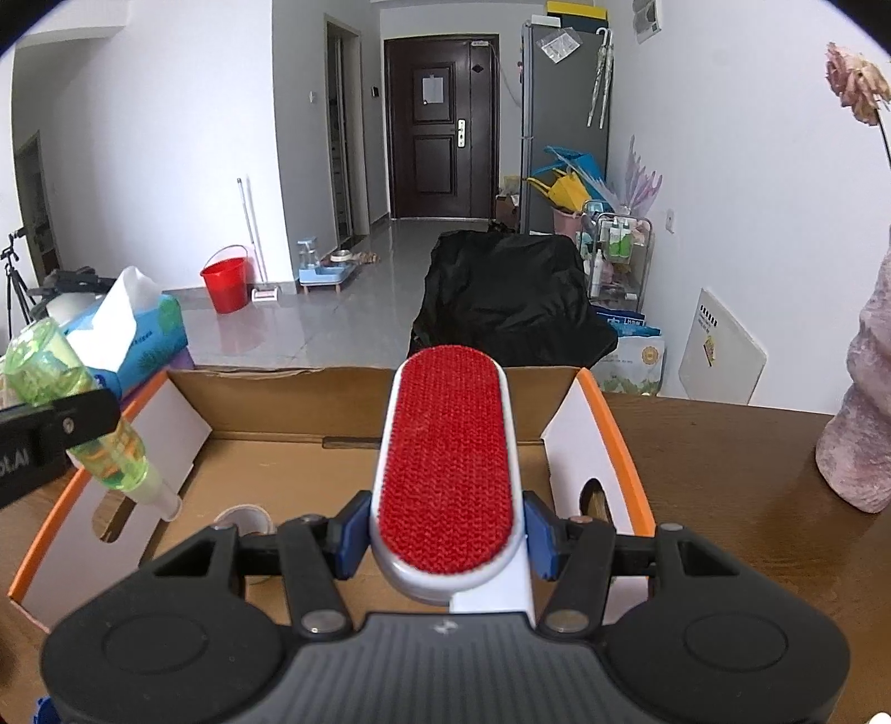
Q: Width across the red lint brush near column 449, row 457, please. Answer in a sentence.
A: The estimated width of the red lint brush near column 449, row 457 is 0.048 m.
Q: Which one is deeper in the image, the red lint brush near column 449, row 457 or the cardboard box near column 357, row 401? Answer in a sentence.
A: Of the cardboard box near column 357, row 401 and the red lint brush near column 449, row 457, the camera is farther from the cardboard box.
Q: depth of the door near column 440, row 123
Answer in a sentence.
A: Judging by eye, the door near column 440, row 123 is 3.589 m from the camera.
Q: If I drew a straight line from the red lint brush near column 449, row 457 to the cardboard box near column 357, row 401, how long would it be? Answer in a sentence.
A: distance from the red lint brush near column 449, row 457 to the cardboard box near column 357, row 401 is roughly 0.164 m
